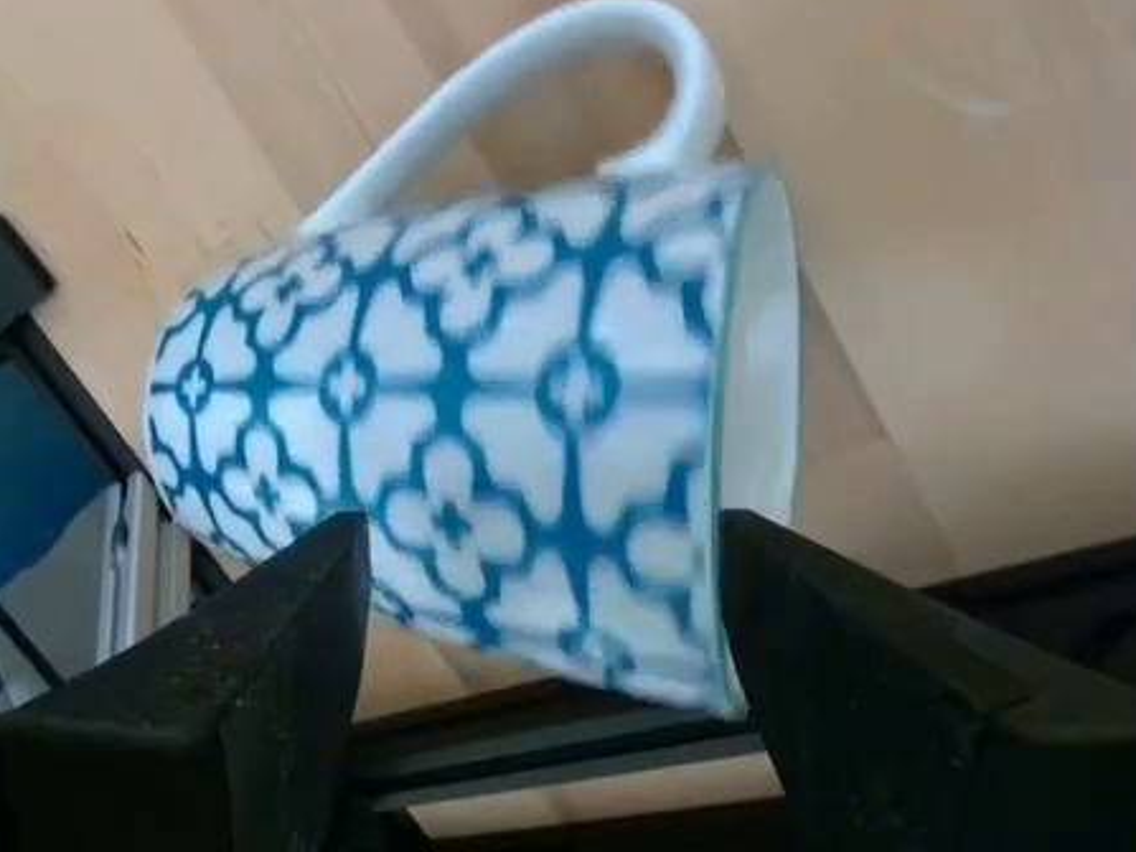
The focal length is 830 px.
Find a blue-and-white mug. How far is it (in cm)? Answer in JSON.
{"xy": [494, 370], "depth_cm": 10.9}
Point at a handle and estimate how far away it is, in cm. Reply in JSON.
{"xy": [613, 21], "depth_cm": 14.3}
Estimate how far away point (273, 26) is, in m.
0.177
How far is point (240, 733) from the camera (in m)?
0.063
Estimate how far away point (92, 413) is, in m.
0.254
